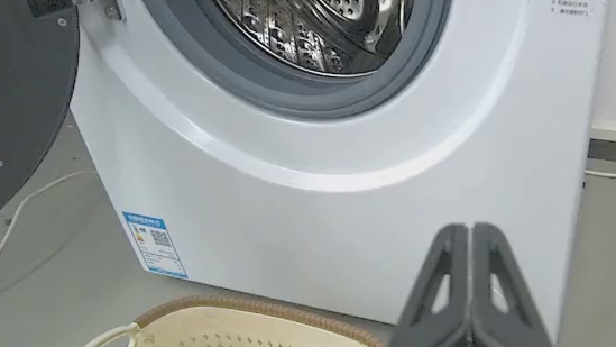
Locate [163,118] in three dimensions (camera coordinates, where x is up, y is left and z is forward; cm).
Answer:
(6.2, 15.7, 69.2)

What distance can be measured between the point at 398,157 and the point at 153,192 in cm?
34.8

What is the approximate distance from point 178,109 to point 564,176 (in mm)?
441

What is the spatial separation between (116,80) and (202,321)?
285mm

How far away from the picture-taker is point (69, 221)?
111.8 cm

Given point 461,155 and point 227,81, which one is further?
point 227,81

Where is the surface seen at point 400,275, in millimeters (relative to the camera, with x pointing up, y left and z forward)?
(-121, -107, 648)

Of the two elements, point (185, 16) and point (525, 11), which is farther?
point (185, 16)

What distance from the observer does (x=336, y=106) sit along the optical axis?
1.918 ft

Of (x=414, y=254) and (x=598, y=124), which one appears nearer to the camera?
(x=414, y=254)

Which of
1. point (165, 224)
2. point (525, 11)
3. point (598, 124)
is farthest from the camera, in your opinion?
point (598, 124)

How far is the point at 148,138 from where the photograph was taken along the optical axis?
2.356 feet

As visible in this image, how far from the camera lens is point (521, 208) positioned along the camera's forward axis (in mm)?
515

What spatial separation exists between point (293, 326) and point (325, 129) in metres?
0.212

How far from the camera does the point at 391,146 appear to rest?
0.574 m

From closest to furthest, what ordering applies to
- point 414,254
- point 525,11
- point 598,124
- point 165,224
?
point 525,11 → point 414,254 → point 165,224 → point 598,124

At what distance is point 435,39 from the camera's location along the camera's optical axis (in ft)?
1.626

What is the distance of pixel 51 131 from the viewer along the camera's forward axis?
2.133 ft

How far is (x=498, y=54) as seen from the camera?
465mm

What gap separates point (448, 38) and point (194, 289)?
57.6cm

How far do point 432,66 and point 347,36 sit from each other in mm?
461

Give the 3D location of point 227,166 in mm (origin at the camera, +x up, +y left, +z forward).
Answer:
(7, 88, 681)

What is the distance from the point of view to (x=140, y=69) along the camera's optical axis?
0.687m
